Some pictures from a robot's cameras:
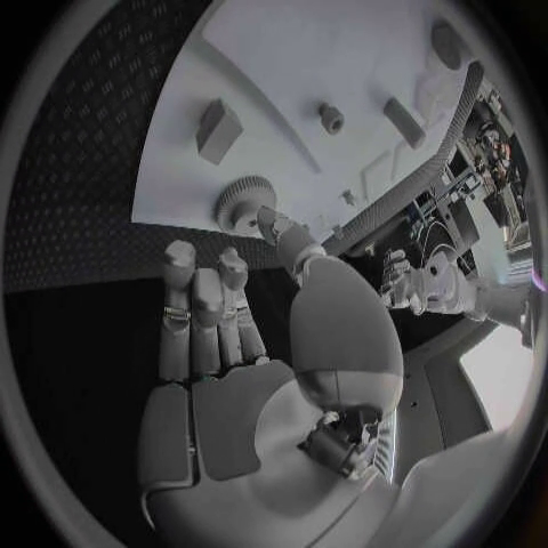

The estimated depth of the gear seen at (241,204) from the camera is 13 centimeters.
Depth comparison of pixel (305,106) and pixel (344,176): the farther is pixel (344,176).
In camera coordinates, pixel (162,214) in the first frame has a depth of 11 centimeters.
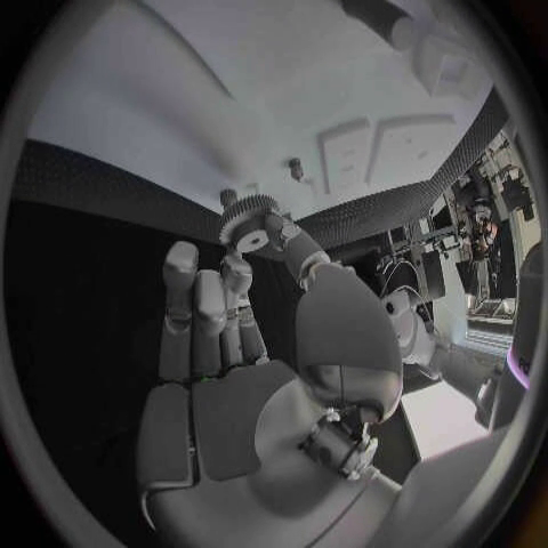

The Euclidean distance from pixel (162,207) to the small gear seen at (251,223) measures 14 centimeters.
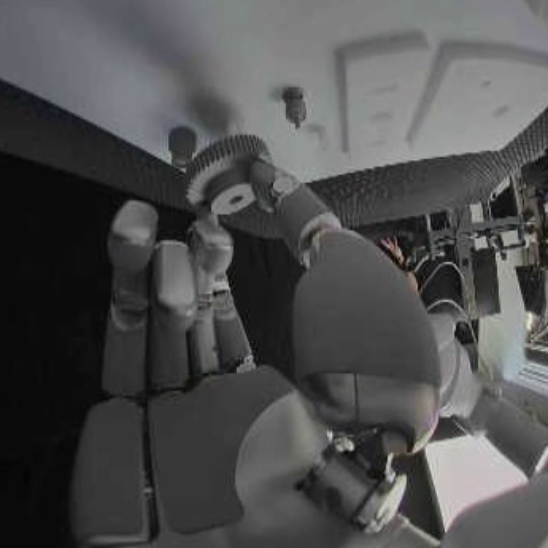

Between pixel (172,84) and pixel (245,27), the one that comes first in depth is pixel (245,27).
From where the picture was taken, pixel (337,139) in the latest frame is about 17 centimeters away.
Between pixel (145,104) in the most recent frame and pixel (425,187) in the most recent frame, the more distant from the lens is pixel (425,187) in the most recent frame.
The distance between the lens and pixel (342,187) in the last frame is 31 centimeters.
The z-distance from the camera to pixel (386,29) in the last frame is 7 centimeters.
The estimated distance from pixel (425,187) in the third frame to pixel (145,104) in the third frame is 42 centimeters.
